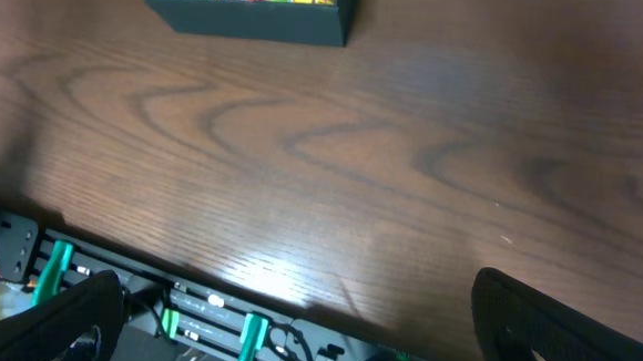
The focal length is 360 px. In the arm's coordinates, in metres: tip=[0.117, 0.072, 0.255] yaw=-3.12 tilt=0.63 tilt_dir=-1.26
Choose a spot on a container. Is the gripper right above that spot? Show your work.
Container: at (251, 18)
Where the gripper would land: (348, 246)
Offset right in the image ≈ -0.088 m
Offset up in the image ≈ 0.223 m
Image right, in the arm's axes = (cos(yaw), sin(yaw)) = (cos(-3.12), sin(-3.12)) = (-1.000, -0.022)
Image up, in the arm's axes = (-sin(yaw), cos(yaw)) = (0.022, -1.000)
Move = offset right * image right + offset up * image up = -0.088 * (-1.000, -0.022) + 0.223 * (0.022, -1.000) = (0.093, -0.221) m
Goal = tip + move = (0.117, 0.072) + (0.093, -0.221) = (0.210, -0.149) m
Distance to move = sqrt(0.093^2 + (-0.221)^2) = 0.240 m
Lined up (within 0.02 m)? 0.240 >= 0.02, so no
